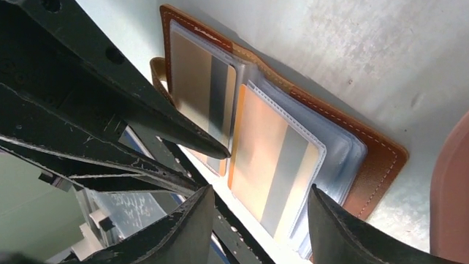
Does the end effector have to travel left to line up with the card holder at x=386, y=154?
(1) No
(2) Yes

1

